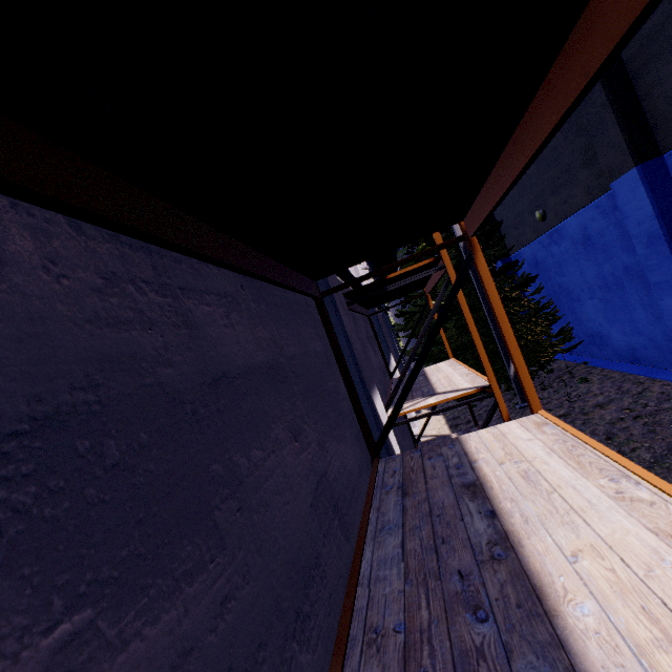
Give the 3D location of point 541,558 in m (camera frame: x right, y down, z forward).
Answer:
(1.02, 1.11, 1.67)

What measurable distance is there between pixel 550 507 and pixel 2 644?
7.87 feet

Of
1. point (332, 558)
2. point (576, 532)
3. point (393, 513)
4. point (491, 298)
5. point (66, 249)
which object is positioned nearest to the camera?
point (66, 249)

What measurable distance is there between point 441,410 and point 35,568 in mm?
5229

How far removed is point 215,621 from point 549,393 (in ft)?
39.5

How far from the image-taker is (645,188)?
7098 mm

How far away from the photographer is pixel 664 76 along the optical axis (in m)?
6.39

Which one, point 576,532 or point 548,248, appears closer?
point 576,532

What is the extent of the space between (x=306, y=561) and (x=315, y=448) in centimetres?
77

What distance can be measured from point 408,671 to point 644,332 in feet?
38.5

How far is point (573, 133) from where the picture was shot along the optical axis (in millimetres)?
9312

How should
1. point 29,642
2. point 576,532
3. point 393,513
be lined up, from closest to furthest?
1. point 29,642
2. point 576,532
3. point 393,513

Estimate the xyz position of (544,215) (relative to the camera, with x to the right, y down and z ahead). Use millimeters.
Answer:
(7575, -4369, 12211)

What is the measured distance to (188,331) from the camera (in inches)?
58.8

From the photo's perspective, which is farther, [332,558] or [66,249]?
[332,558]

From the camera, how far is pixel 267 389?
204 centimetres

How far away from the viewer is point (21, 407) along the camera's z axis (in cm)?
78

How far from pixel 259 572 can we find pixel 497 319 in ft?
10.7

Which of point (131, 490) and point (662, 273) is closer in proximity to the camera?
point (131, 490)

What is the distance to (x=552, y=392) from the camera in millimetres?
10688

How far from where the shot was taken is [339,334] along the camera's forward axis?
4.29 meters

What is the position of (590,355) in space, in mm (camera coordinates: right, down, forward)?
(9650, 736, 12734)

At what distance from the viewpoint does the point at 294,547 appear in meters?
1.70
